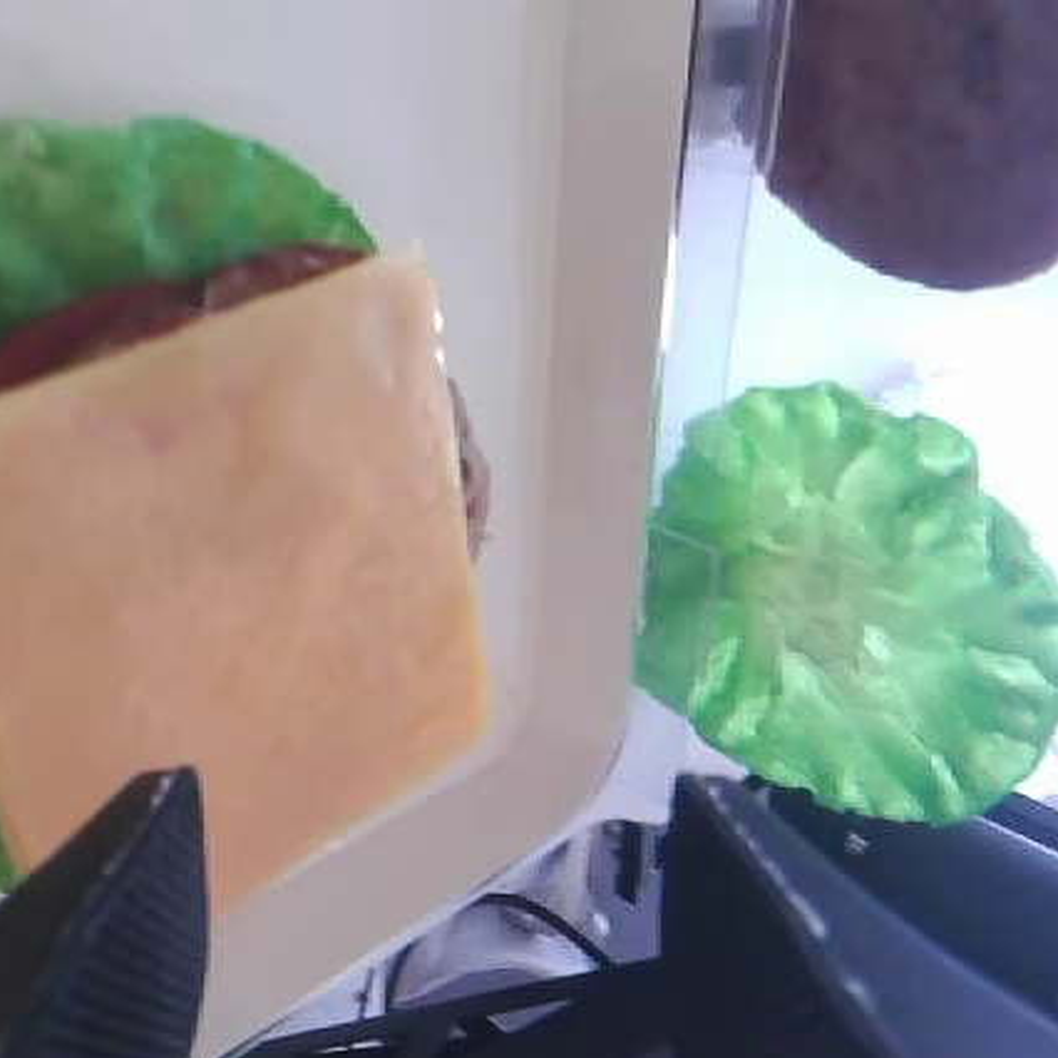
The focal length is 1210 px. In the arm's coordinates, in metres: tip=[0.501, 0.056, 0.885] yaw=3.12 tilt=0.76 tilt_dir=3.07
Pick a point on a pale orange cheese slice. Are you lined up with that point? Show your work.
Pale orange cheese slice: at (182, 552)
Going straight down, the gripper lands at: (141, 636)
Gap right in the picture ≈ 0.007 m
Gap up in the picture ≈ 0.010 m
Picture right, in the arm's axes = (cos(yaw), sin(yaw)) = (cos(3.12), sin(3.12)) = (-1.000, 0.022)
Picture up, in the arm's axes = (-sin(yaw), cos(yaw)) = (-0.022, -1.000)
Move = gap right × picture right + gap up × picture up = 0.007 × (-1.000, 0.022) + 0.010 × (-0.022, -1.000) = (-0.007, -0.010) m
Goal = tip + move = (0.501, 0.056) + (-0.007, -0.010) = (0.494, 0.046) m
Length of the move = √((-0.007)² + (-0.010)²) = 0.012 m
Lined up (within 0.02 m)? 0.012 < 0.02, so yes
